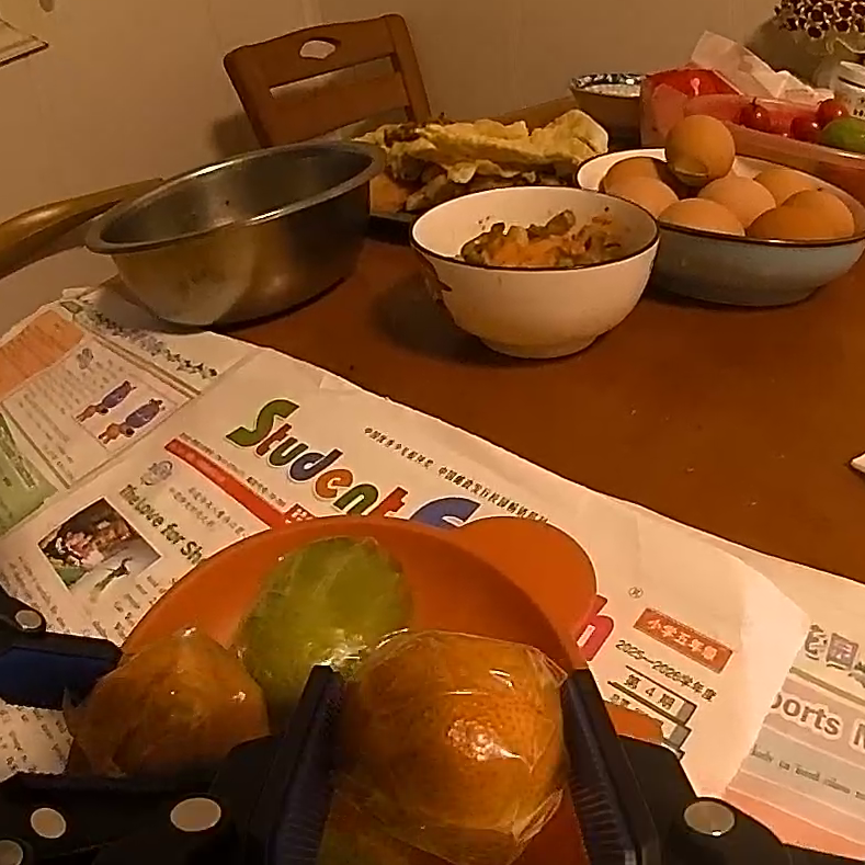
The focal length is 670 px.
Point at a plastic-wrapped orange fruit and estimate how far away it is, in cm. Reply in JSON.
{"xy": [448, 721], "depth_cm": 9.6}
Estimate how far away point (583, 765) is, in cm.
9.5
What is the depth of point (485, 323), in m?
0.281
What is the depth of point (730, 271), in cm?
30.0
